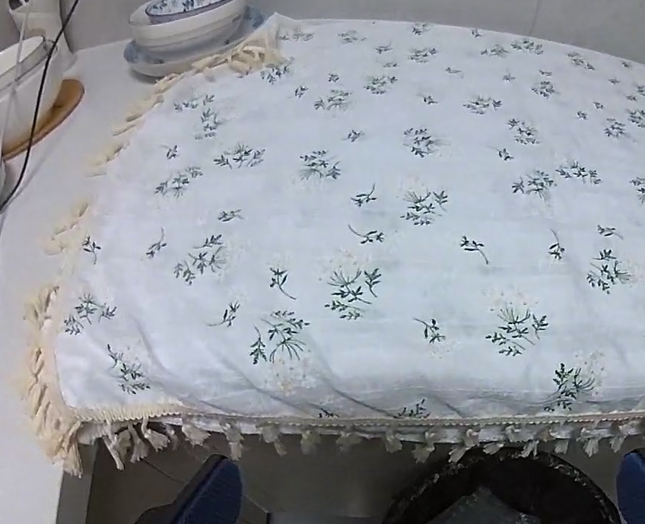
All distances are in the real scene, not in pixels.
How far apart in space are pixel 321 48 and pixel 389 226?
0.330 metres

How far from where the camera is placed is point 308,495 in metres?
0.701

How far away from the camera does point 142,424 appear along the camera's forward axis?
307mm

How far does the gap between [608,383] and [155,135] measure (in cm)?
46.5

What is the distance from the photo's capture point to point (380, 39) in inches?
22.67

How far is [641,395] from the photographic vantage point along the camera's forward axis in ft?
0.859

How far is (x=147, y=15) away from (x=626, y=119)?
60.0cm

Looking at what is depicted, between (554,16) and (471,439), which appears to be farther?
(554,16)

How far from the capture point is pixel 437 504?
0.427 meters

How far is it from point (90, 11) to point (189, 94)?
36.4 centimetres

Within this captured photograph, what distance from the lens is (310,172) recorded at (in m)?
0.404

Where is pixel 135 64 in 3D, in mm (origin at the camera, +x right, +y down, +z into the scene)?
(-245, -252, 523)

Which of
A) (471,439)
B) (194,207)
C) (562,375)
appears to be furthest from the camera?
(194,207)

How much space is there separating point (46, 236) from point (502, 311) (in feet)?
1.340

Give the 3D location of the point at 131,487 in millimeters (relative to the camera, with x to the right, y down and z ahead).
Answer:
(-194, 202, 384)

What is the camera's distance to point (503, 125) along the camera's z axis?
44.1 cm

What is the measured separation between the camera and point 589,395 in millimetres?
265

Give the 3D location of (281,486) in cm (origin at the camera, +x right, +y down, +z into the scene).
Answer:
(-7.5, 34.0, 66.5)

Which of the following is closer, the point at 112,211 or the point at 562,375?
the point at 562,375

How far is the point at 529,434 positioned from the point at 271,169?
0.309 metres

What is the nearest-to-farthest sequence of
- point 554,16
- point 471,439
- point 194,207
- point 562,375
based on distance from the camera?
point 562,375
point 471,439
point 194,207
point 554,16

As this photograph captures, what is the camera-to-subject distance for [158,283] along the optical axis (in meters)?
0.340
